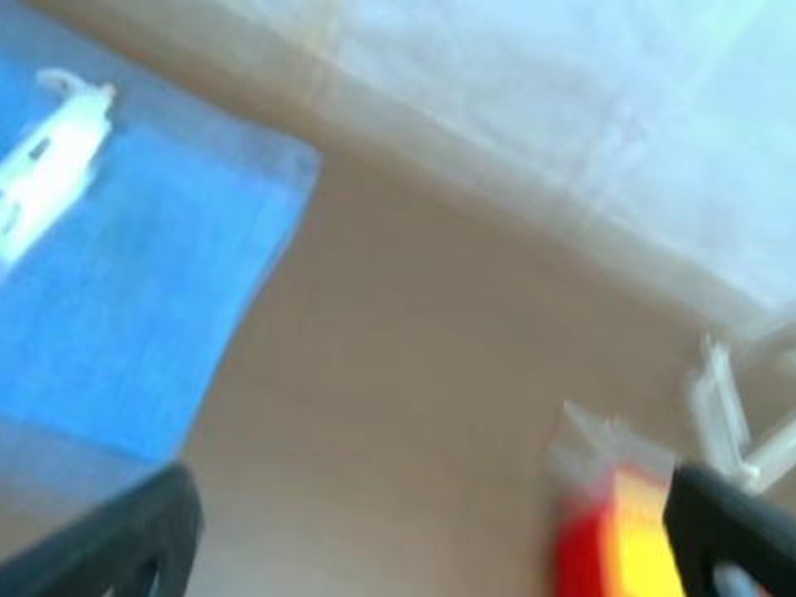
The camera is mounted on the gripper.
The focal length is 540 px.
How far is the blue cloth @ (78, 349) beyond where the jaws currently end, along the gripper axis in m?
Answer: 0.194m
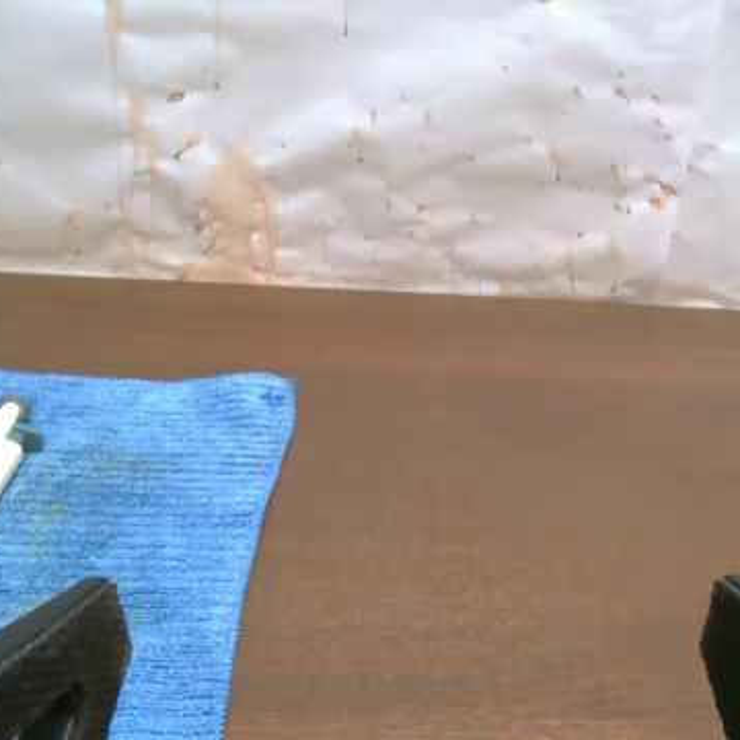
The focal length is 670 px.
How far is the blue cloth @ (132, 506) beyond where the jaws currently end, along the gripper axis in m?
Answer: 0.198m
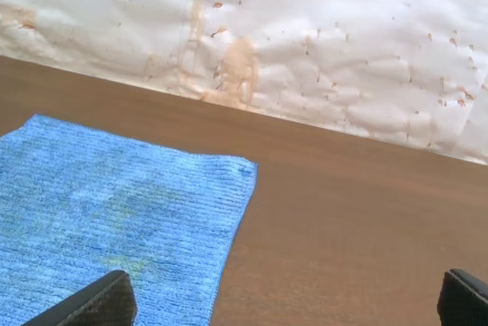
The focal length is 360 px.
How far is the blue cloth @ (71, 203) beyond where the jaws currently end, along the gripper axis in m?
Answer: 0.204m
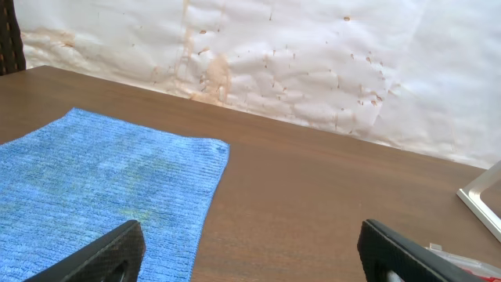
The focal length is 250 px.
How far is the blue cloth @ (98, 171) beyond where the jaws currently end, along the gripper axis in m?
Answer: 0.202m
